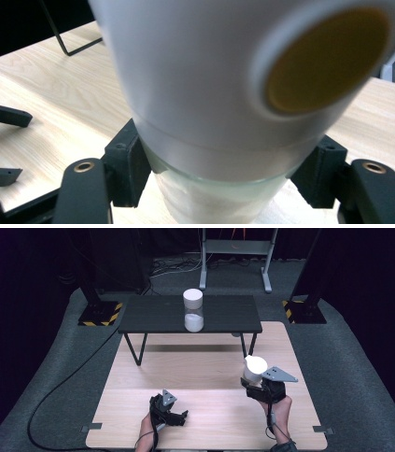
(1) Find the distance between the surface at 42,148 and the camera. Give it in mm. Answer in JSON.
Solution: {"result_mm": 279}
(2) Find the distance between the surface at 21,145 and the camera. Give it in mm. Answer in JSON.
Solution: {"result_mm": 281}
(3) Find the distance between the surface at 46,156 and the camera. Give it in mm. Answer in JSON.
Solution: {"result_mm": 270}
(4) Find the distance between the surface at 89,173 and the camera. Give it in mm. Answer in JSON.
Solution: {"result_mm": 61}
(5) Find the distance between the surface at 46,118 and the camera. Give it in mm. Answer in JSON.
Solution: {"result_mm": 318}
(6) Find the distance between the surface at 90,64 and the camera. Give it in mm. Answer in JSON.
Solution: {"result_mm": 425}
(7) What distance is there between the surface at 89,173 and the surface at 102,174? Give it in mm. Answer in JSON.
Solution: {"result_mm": 4}
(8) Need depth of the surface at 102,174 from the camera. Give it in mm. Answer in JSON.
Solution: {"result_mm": 61}
